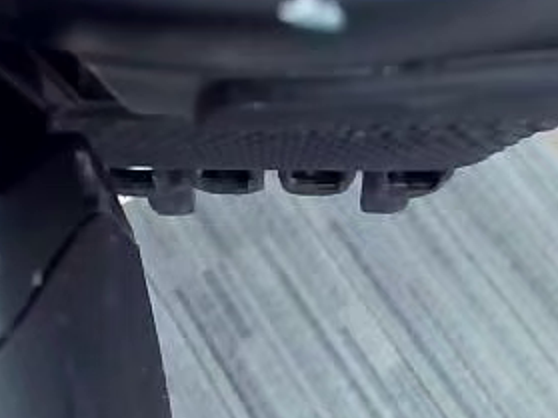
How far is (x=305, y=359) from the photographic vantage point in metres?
0.600

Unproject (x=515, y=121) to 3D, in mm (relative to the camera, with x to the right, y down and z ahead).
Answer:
(25, -9, 71)

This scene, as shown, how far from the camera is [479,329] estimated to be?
23.66 inches

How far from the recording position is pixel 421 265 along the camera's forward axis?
627mm

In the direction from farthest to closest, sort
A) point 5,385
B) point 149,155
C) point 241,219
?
point 241,219
point 149,155
point 5,385

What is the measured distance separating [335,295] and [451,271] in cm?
11.6

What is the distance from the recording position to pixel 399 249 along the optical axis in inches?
24.96

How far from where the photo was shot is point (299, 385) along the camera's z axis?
0.592 m

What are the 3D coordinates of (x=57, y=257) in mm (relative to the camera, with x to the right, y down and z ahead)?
(-21, 4, 55)

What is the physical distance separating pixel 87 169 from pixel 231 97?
1.7 centimetres

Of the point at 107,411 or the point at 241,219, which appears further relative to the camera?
the point at 241,219

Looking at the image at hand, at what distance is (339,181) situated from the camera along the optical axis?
0.345 ft

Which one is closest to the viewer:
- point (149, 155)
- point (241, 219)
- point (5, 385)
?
point (5, 385)

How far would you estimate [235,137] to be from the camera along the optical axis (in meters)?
0.082

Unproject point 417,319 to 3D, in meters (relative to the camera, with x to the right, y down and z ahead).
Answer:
(0.137, 0.111, 0.608)

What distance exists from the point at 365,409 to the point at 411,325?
9.6 centimetres

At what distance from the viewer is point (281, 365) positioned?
1.967 feet

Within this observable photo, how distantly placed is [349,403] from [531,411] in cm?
16.7

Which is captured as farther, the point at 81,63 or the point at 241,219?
the point at 241,219

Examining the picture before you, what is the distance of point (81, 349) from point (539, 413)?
604 mm

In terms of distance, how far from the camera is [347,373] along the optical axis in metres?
0.593

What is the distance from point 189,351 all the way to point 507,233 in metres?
0.341
